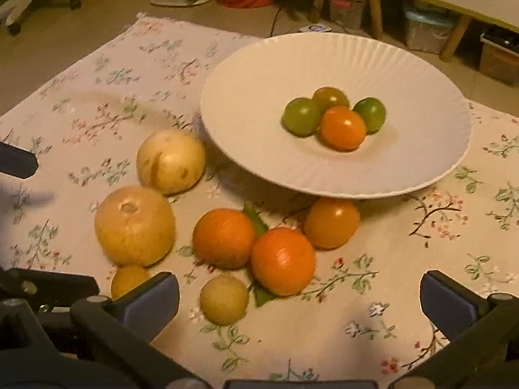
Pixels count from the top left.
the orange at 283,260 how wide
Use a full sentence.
For the orange at 283,260, the width is 3.5 cm.
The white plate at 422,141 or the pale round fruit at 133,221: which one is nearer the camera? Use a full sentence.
Depth-wise, of the white plate at 422,141 and the pale round fruit at 133,221, the nearer is the pale round fruit.
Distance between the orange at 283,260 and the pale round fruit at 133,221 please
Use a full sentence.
As the crow flies, the orange at 283,260 to the pale round fruit at 133,221 is 8.8 cm.
